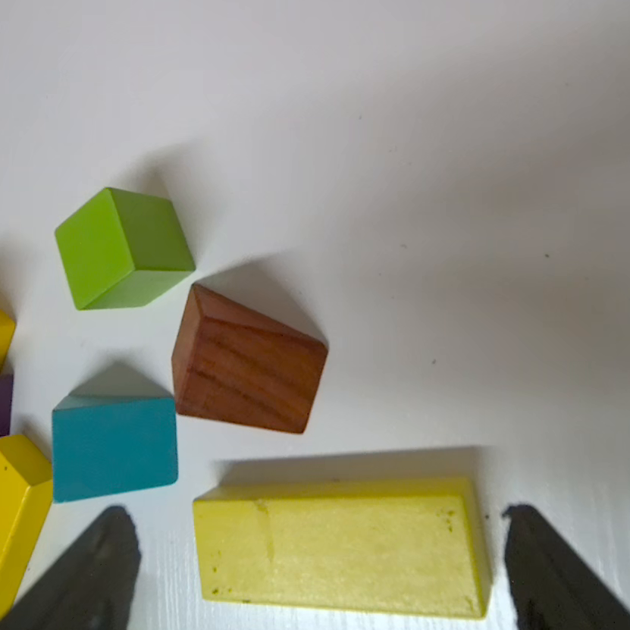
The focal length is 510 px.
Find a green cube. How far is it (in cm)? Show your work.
Pixel: (120, 243)
Edges: (63, 266), (181, 229)
Apparent size = √((181 − 63)² + (266 − 229)²) = 124 px
True size ≈ 4.1 cm
Depth = focal length × true size ÷ apparent size = 510 × 4.1 ÷ 124 = 16.9 cm
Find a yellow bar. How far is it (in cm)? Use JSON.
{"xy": [358, 546], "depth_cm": 14.3}
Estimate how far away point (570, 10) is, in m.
0.14
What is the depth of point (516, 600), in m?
0.09
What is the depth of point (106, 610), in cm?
8.6
